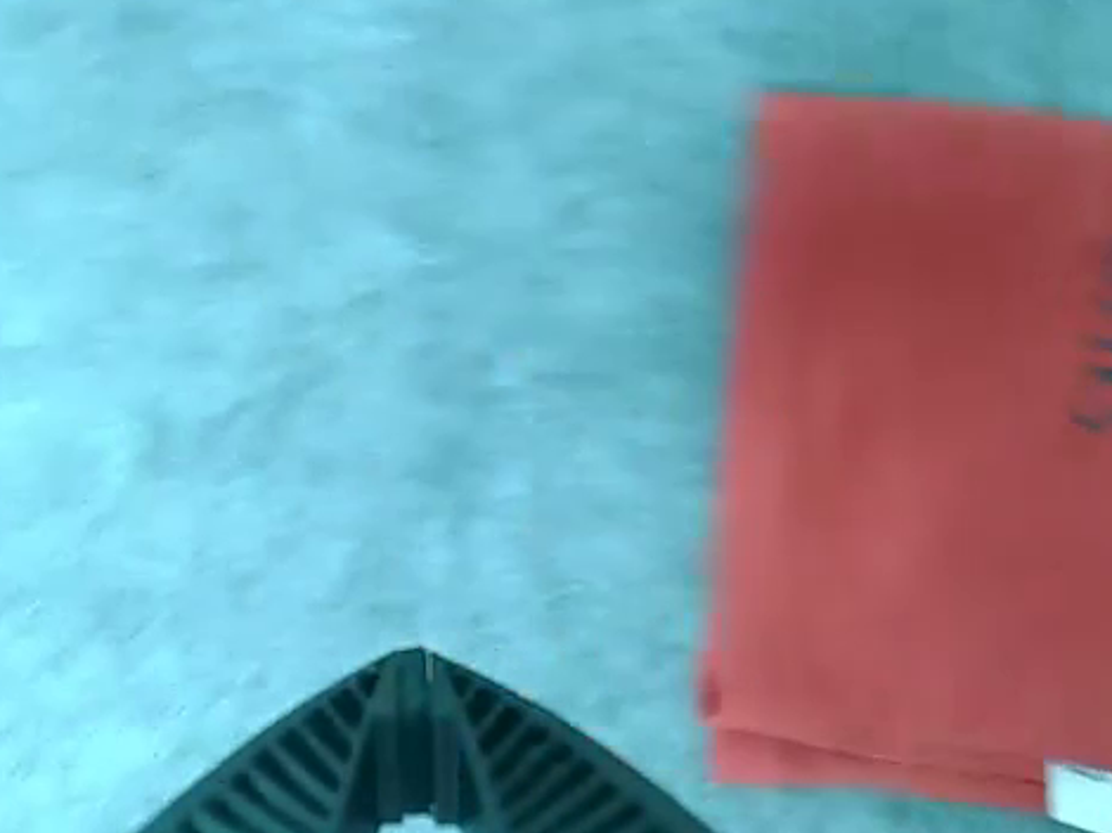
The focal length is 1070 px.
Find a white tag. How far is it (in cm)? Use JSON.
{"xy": [1087, 796], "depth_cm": 23.0}
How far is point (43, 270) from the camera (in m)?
0.256
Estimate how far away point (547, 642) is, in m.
0.252
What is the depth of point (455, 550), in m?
0.252
